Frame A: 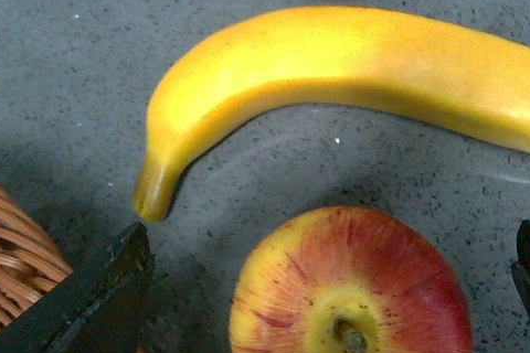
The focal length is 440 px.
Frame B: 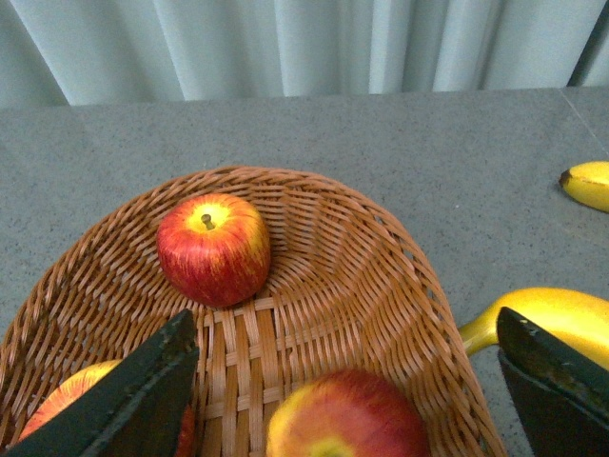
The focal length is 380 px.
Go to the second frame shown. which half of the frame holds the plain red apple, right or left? left
